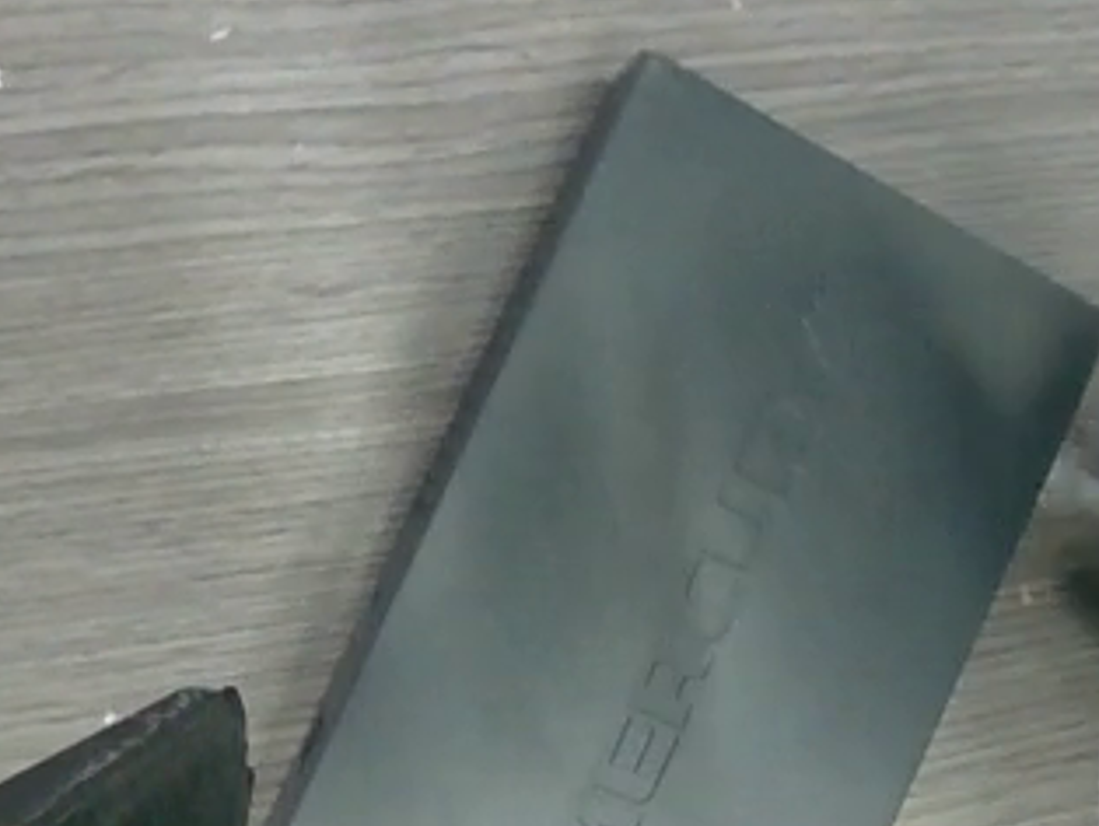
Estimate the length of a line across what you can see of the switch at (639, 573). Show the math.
Actual size ≈ 10.0 cm
Opposite edges: (427, 479), (942, 709)
Size in pixels = √((942 − 427)² + (709 − 479)²) = 564 px
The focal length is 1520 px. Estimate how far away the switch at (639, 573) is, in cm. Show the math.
Distance from the camera = focal length × actual size ÷ size in pixels = 1520 × 10.0 ÷ 564 = 27.0 cm
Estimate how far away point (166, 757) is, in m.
0.127
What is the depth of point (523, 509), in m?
0.249
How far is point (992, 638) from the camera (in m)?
0.303
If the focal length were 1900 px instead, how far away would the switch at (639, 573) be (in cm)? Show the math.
Distance from the camera = focal length × actual size ÷ size in pixels = 1900 × 10.0 ÷ 564 = 33.7 cm
